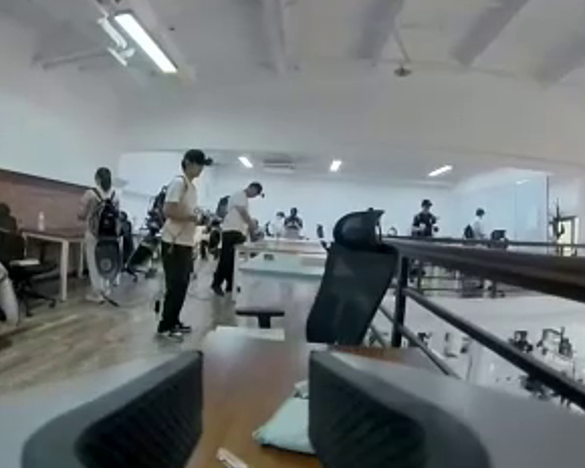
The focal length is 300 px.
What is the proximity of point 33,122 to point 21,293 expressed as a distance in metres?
1.96

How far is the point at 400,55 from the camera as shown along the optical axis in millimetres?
3781

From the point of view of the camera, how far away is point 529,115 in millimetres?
3896

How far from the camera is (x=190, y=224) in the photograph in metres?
2.44

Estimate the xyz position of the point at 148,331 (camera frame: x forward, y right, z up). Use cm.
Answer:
(248.0, -126.2, -90.0)

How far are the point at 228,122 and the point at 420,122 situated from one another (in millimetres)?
2780

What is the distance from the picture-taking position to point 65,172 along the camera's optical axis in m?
3.23

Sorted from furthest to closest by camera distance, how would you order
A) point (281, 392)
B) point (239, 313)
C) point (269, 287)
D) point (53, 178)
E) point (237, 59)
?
point (237, 59) → point (53, 178) → point (269, 287) → point (239, 313) → point (281, 392)

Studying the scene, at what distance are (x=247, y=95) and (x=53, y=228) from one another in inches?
127.81

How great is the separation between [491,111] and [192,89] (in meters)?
4.52

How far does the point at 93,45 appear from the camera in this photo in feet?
9.18

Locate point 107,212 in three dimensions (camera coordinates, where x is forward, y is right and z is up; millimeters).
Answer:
(3014, -2062, 207)

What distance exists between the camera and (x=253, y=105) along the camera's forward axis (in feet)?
13.52

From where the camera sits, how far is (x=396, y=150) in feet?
13.56

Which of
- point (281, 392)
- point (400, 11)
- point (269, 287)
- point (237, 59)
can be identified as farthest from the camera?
point (237, 59)

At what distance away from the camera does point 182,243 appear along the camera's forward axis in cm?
240.4

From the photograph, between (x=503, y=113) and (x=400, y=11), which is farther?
(x=503, y=113)

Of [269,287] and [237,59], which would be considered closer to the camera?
[269,287]

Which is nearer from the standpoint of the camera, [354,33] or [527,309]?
[354,33]

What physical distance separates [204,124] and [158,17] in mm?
1692

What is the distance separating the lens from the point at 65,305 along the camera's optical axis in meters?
2.66

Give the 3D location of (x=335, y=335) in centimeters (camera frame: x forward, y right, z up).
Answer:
(130.9, 19.2, -44.5)

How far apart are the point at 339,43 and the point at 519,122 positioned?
297.1 centimetres
